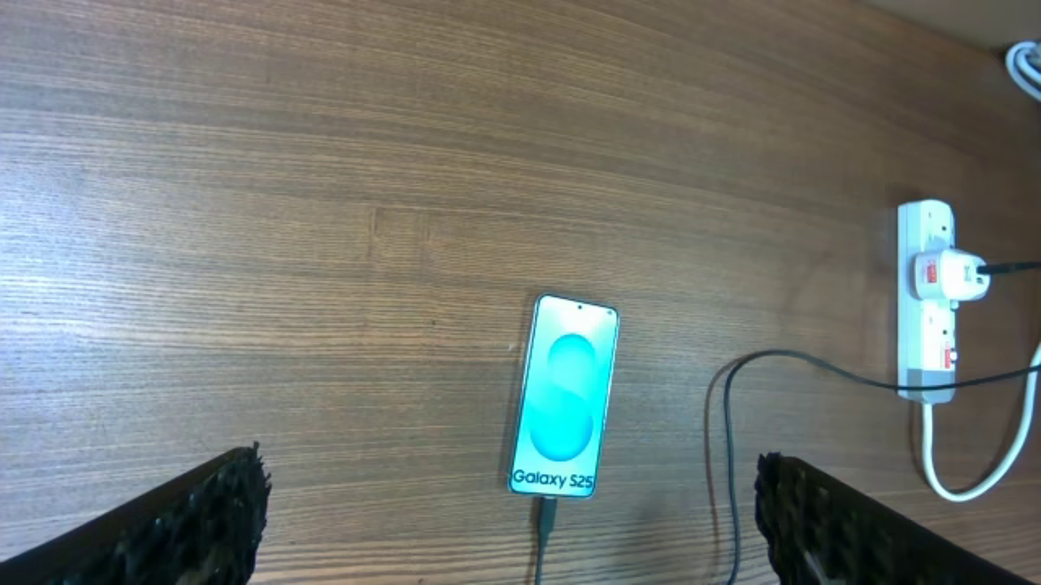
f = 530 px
Please say whether the white adaptor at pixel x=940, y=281 appears left or right of the phone in the photo.
A. left
B. right
Answer:
B. right
Does the phone come in narrower than 1in?
A. Yes
B. No
Answer:
B. No
